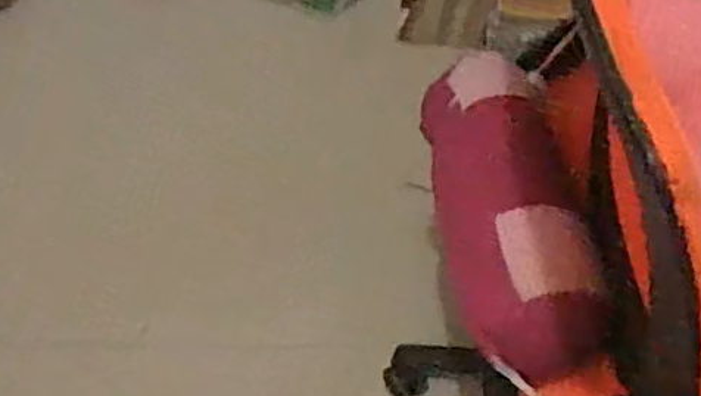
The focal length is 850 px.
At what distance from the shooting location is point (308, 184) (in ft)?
5.438

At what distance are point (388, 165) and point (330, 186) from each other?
0.120m

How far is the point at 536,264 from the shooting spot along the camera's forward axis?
0.592m

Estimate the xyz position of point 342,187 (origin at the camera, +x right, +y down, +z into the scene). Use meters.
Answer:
(-0.016, -0.020, 1.667)

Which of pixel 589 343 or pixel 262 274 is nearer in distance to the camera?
pixel 589 343

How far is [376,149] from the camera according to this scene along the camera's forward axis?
1.678m

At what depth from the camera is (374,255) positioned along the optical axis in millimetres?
1627

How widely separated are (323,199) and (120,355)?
0.547 m

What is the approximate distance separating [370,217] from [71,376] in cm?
66.7

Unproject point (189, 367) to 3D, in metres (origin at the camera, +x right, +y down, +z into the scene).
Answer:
(-0.255, 0.268, 1.340)

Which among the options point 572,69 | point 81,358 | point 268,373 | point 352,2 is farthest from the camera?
point 352,2

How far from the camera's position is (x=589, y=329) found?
23.23 inches

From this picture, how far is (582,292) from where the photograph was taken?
0.587 m

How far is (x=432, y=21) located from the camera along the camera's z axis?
1420 mm

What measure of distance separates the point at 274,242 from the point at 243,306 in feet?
0.440

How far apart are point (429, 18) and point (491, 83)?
702 mm

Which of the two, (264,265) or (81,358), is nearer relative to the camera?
(81,358)

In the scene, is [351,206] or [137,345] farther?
[351,206]

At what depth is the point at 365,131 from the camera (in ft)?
5.548

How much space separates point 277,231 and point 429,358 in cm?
53.4

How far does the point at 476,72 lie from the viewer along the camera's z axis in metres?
0.762

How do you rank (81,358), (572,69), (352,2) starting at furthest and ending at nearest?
(352,2) > (81,358) > (572,69)

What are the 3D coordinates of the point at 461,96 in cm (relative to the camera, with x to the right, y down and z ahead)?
(9.9, -9.1, 75.5)
